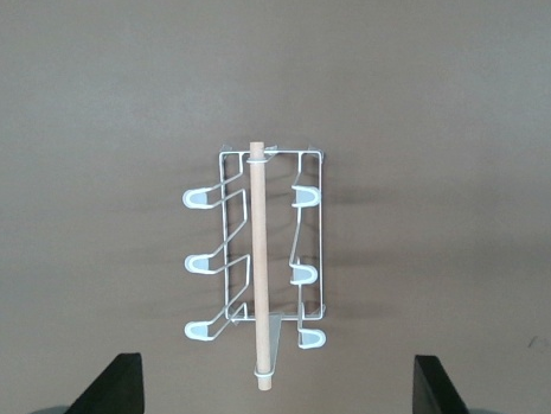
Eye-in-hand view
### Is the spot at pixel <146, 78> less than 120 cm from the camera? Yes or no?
yes

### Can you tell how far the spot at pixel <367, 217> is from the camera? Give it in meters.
approximately 0.607 m

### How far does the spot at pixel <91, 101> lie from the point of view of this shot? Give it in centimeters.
approximately 61.2 cm

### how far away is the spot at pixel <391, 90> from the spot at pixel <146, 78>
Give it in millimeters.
approximately 316 mm

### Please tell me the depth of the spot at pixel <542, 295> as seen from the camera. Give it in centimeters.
approximately 60.4 cm

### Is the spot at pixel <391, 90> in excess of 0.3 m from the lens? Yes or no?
yes

